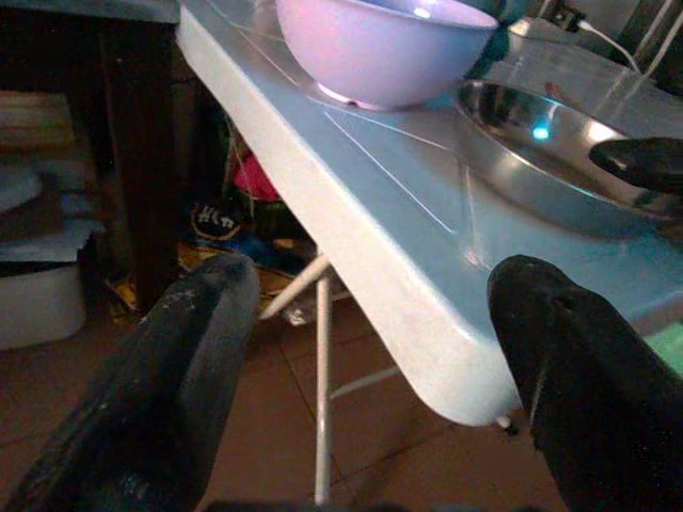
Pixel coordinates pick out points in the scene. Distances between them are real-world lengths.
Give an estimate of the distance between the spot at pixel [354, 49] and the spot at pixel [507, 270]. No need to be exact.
I get 19 centimetres.
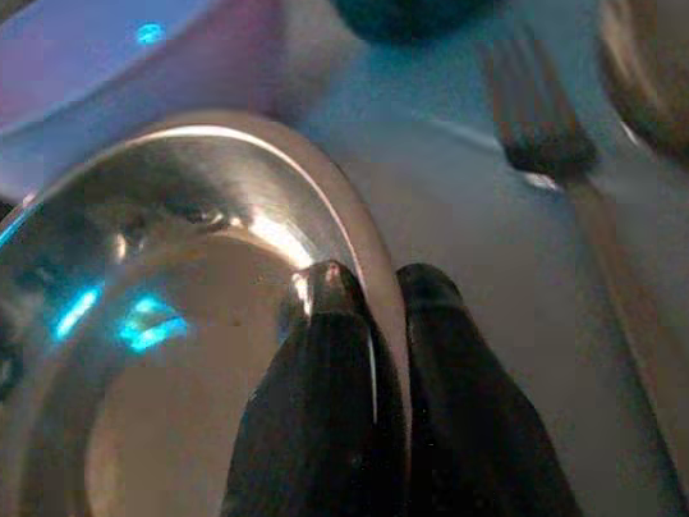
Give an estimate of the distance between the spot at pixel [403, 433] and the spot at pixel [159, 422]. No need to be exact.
I get 9 centimetres.
